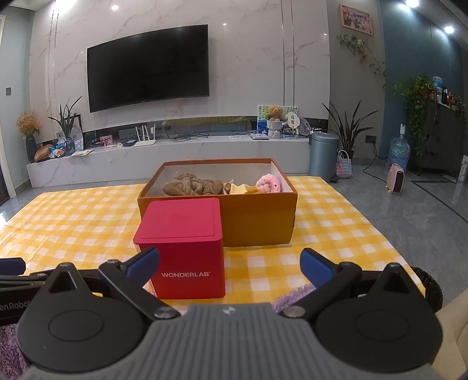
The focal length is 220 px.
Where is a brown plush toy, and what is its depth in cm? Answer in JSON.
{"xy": [192, 184], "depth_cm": 46.9}
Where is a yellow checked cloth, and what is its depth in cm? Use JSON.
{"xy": [73, 222], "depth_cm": 50.0}
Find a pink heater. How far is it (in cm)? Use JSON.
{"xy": [395, 178], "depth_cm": 147.1}
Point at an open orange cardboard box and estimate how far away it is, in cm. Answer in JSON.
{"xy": [257, 222], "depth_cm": 41.0}
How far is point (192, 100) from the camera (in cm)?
187.6
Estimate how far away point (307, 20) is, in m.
1.529
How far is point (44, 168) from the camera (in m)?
1.783
